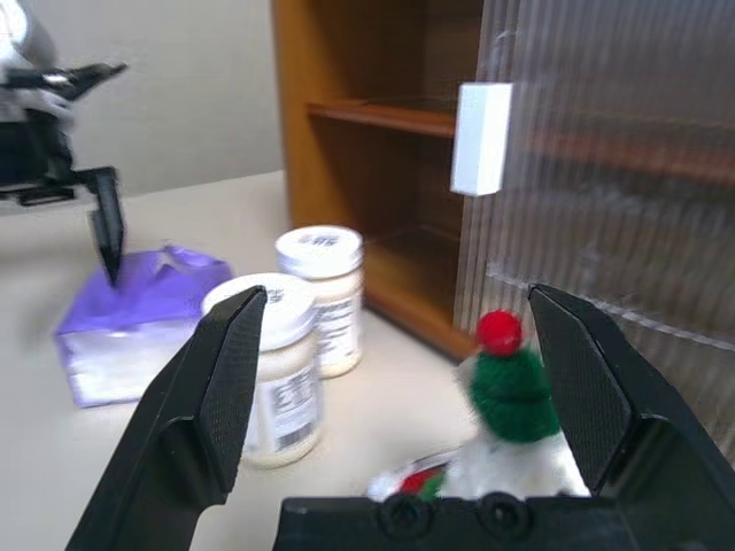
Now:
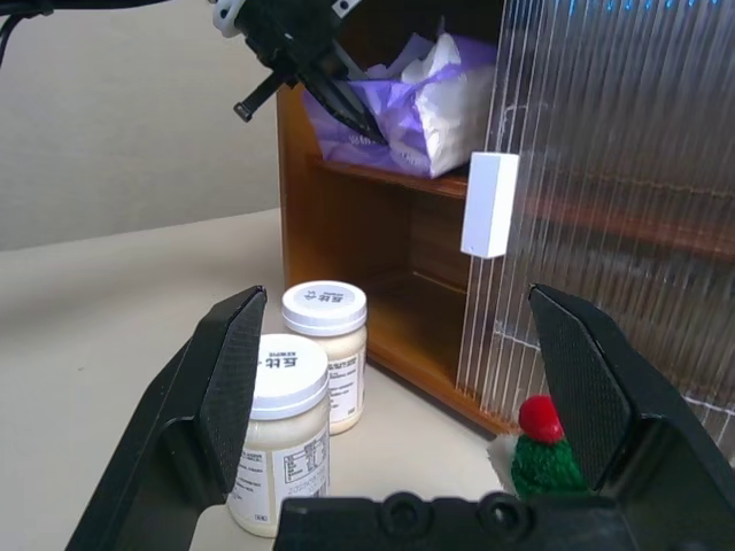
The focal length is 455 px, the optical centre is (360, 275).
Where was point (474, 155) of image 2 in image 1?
[464, 87]
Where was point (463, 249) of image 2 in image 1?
[454, 189]
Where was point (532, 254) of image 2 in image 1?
[526, 191]
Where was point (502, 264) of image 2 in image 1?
[495, 203]
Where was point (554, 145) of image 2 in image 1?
[546, 73]
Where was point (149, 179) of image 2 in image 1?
[164, 139]
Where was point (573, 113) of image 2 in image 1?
[565, 36]
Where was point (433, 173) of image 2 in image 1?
moved
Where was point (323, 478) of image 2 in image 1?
[312, 413]
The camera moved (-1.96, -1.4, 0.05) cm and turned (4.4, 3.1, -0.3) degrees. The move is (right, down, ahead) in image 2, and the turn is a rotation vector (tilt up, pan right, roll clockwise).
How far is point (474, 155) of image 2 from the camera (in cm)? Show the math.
Match in image 1: (464, 87)
Lens distortion: small
Corrected for the turn = (464, 87) rotated by (-4.4, -3.1, 0.3) degrees = (437, 129)
Parallax in x = 437 - 474 = -37 px
Pixels from centre = 437 - 360 = 77 px
Depth = (focal length × move right - pixels from centre × move ahead) / parallax = (455 × (-1.96) - 77 × 0.05) / (-37) = (-891.8 - 3.85) / (-37) = -895.65 / (-37) = 24.2 cm
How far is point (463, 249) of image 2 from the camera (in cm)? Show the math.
Match in image 1: (454, 189)
Lens distortion: small
Corrected for the turn = (454, 189) rotated by (-4.4, -3.1, 0.3) degrees = (428, 226)
Parallax in x = 428 - 463 = -35 px
Pixels from centre = 428 - 360 = 68 px
Depth = (focal length × move right - pixels from centre × move ahead) / parallax = (455 × (-1.96) - 68 × 0.05) / (-35) = (-891.8 - 3.4) / (-35) = -895.2 / (-35) = 25.6 cm
